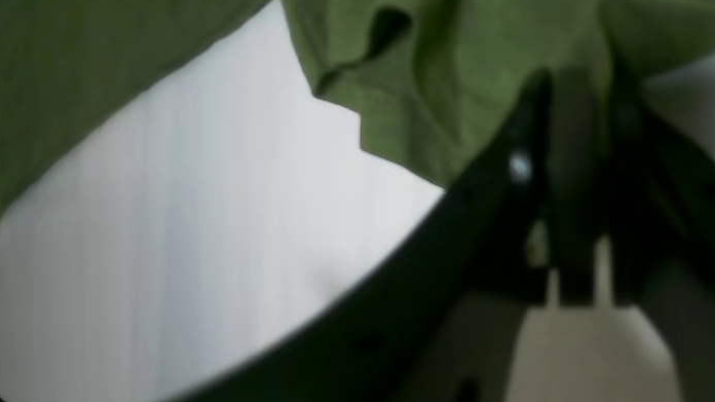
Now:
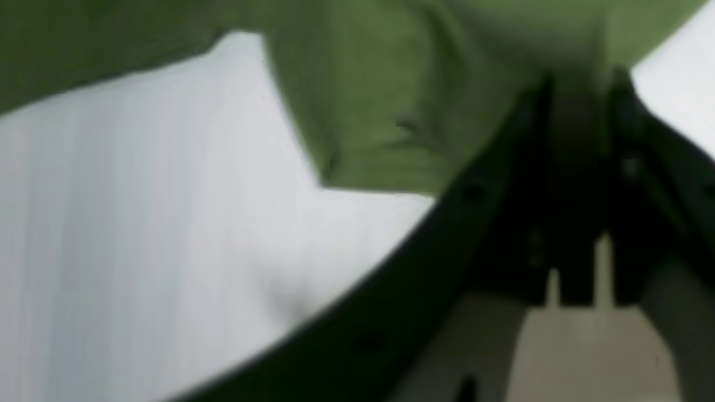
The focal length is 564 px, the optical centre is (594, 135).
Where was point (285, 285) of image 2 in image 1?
hidden
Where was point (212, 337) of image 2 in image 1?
out of view
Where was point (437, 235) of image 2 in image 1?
on the gripper
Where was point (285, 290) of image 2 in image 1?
hidden
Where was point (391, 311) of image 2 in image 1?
on the gripper
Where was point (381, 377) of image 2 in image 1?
on the gripper
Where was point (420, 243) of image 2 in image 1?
on the gripper
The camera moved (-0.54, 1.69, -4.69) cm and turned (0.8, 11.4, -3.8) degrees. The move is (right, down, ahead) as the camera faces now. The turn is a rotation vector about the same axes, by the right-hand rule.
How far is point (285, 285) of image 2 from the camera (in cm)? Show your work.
In image 1: hidden, so can't triangulate
Depth by eye ≈ 20.6 cm
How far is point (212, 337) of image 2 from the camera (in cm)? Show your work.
In image 1: out of view, so can't triangulate
Depth by eye ≈ 21.8 cm
